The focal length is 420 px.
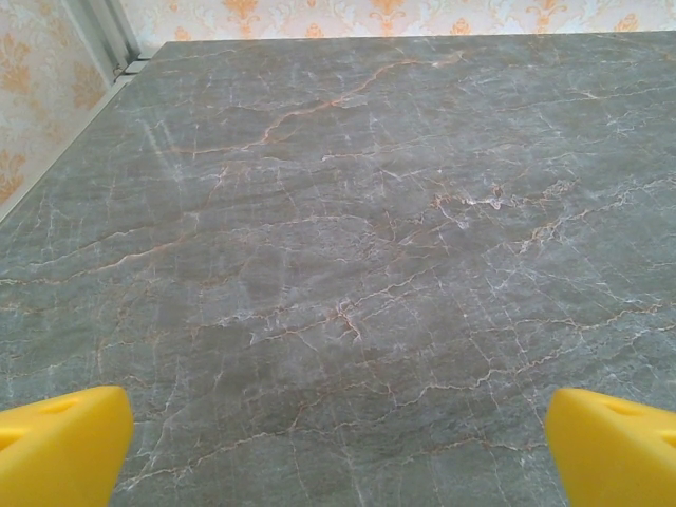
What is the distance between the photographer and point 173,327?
0.657 ft

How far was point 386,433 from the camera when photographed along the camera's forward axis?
6.32 inches

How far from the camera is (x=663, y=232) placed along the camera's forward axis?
21.0 cm

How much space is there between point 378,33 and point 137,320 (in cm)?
34.8

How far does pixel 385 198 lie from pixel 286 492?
0.159 m

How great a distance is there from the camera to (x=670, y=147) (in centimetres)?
25.1

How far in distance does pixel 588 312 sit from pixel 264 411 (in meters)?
0.149

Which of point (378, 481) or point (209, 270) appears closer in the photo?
point (378, 481)

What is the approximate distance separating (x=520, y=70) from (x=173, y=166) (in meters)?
0.272

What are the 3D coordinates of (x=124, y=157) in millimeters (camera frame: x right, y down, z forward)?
(-149, -69, 295)

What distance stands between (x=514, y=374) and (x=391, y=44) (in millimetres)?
311

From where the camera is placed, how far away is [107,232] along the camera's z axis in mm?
247

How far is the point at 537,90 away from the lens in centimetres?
30.3

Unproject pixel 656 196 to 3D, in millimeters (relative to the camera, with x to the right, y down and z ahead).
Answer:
(177, -32, 226)

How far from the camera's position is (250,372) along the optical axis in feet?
0.597

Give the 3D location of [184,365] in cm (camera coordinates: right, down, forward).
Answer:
(-6.7, 5.0, 18.7)

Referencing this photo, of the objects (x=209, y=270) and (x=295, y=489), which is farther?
(x=209, y=270)

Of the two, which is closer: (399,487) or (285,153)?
(399,487)

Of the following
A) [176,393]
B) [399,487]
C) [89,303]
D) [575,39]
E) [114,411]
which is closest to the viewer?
[114,411]

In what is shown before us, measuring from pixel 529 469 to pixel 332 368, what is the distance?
8.3cm

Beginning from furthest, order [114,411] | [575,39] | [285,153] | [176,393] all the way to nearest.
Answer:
1. [575,39]
2. [285,153]
3. [176,393]
4. [114,411]

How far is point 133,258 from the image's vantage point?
0.232m

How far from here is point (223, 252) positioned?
0.228 m
